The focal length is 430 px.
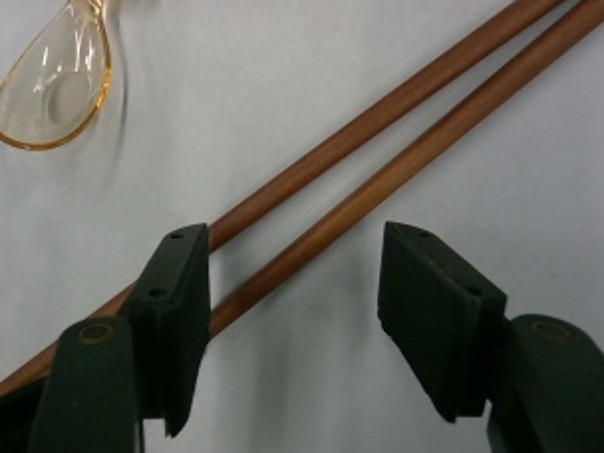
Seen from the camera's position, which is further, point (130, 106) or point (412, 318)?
point (130, 106)

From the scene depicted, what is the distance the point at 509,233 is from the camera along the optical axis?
0.118 metres

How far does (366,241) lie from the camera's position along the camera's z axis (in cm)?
11.8

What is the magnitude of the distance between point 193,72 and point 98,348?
84 millimetres

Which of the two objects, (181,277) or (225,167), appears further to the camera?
(225,167)

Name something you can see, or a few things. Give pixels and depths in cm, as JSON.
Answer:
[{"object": "chopsticks", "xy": [408, 163], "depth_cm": 11.6}, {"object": "spoon", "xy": [52, 80], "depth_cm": 11.8}]

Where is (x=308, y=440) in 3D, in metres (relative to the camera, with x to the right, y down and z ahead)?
(0.002, 0.059, 0.119)

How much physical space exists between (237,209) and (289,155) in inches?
0.80

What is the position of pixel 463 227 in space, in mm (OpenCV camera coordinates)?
(42, 0, 118)

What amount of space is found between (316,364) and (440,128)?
0.071m

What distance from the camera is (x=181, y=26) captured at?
118 mm

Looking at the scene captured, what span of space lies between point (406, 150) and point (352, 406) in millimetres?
71

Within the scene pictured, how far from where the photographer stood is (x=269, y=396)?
0.119 metres

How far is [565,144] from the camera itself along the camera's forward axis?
117 mm

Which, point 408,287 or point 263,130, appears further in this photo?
point 263,130

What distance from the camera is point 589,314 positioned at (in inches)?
4.64

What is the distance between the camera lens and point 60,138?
119mm

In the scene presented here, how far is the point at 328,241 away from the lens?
0.117 m
